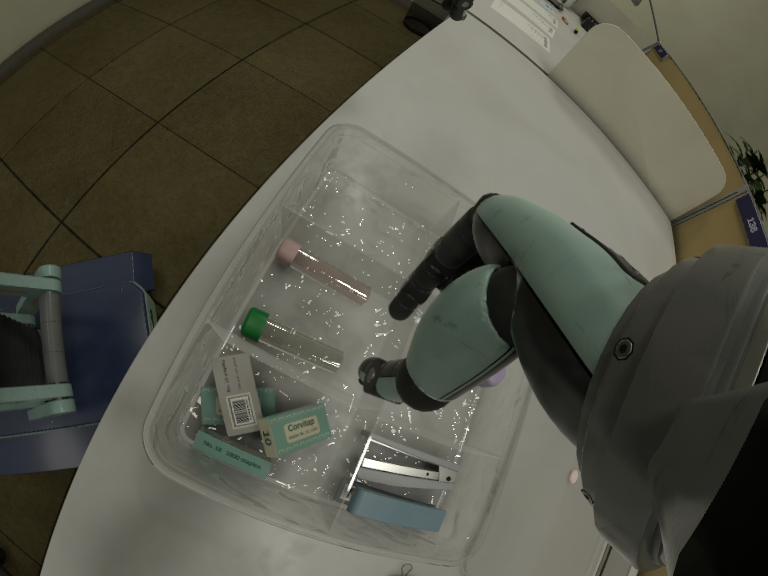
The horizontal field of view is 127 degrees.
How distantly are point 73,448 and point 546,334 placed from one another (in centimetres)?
100.0

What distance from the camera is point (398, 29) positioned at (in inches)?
68.03

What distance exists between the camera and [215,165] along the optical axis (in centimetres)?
104.1

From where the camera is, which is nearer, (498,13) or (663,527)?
(663,527)

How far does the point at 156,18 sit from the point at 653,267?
7.228ft

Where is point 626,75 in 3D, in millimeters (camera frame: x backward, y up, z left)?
(-547, 483, -551)

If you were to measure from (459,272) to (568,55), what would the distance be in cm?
77.1

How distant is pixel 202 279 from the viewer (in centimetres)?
24.8

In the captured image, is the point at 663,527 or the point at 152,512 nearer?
the point at 663,527

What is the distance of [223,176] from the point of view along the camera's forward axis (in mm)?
1044

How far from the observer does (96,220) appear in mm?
820

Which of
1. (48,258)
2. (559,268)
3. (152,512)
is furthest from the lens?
(48,258)

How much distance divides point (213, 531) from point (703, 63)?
2.81 meters

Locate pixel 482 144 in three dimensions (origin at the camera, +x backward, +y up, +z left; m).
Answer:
(-0.439, 0.199, -0.136)

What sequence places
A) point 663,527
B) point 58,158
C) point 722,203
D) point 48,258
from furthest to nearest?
point 58,158, point 48,258, point 722,203, point 663,527

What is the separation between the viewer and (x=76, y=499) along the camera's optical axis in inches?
6.01

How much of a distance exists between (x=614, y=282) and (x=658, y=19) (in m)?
2.49

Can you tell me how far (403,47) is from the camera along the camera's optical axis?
5.489 ft

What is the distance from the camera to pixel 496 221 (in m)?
0.11

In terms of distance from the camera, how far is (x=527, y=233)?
0.293 feet

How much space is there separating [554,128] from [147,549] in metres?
0.82

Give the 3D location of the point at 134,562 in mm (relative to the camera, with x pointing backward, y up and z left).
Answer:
(-156, -211, 191)

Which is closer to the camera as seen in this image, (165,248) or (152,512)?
(152,512)
